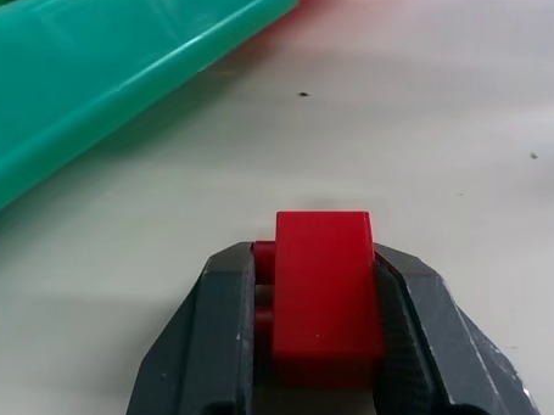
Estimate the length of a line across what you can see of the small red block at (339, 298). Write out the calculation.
Physical size ≈ 1.7 cm
Endpoints: (273, 298), (376, 298)
Size in the image = 376 - 273 = 103 px
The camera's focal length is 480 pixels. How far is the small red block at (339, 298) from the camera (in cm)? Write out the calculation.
Depth = focal length × physical size / size in the image = 480 × 1.7 / 103 = 7.9 cm
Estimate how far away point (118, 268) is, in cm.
10.9
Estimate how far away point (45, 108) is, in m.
0.095
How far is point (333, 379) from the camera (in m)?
0.082
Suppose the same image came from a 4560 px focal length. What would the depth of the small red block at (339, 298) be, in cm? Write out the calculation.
Depth = focal length × physical size / size in the image = 4560 × 1.7 / 103 = 75.3 cm
